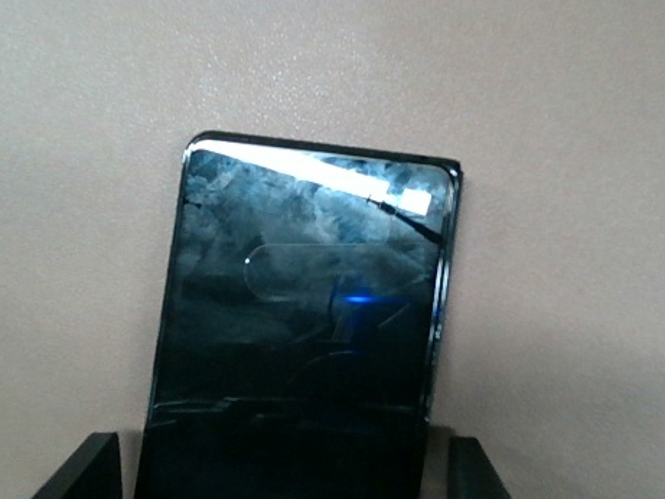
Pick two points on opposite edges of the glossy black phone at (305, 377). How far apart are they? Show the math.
Physical span ≈ 7.3 cm
Edge pixels: (156, 357), (430, 394)
Span in pixels = sqrt((430 - 156)^2 + (394 - 357)^2) = 276 px
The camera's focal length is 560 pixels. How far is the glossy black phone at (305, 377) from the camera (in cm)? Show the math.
Depth = focal length * physical span / span in pixels = 560 * 7.3 / 276 = 14.8 cm
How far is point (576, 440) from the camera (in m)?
0.147
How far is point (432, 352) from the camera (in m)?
0.142
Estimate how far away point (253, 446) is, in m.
0.145
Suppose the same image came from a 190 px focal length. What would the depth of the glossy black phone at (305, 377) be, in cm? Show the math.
Depth = focal length * physical span / span in pixels = 190 * 7.3 / 276 = 5.0 cm
